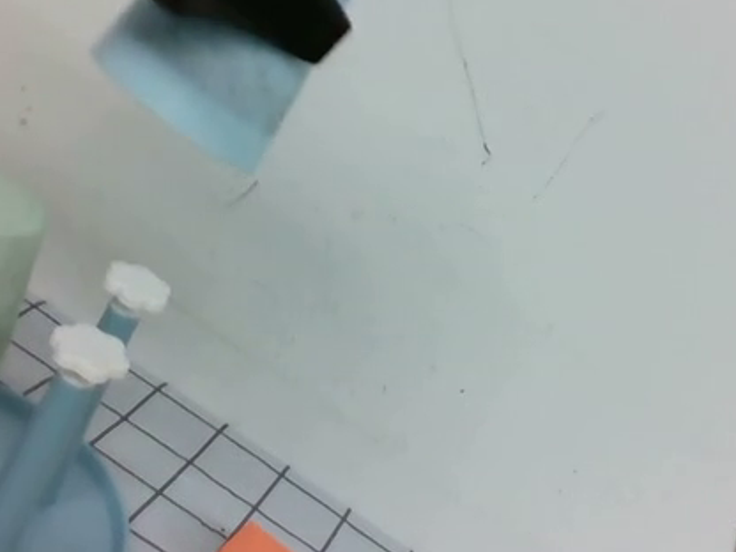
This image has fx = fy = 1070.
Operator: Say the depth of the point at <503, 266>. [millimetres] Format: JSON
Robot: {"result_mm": 559}
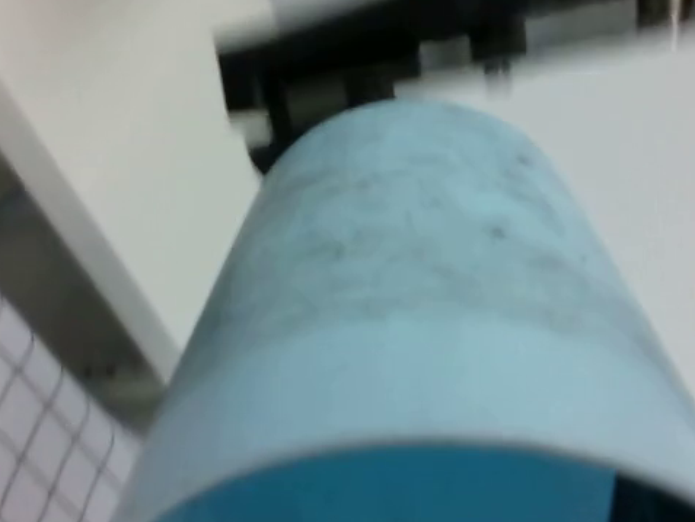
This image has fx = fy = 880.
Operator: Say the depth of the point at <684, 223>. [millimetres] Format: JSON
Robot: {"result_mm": 723}
